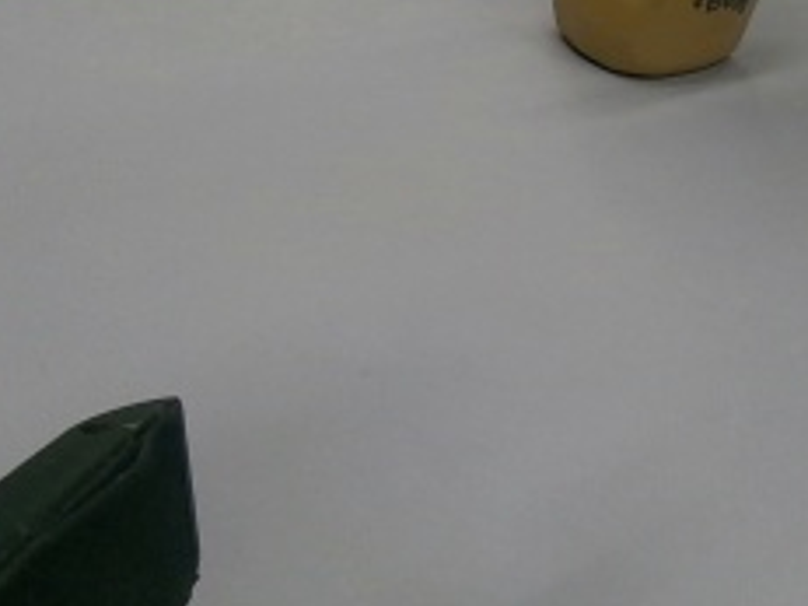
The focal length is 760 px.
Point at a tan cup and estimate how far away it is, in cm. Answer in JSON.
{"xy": [652, 15], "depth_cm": 29.1}
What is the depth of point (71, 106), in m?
0.252
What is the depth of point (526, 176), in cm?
25.1
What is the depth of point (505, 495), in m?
0.161
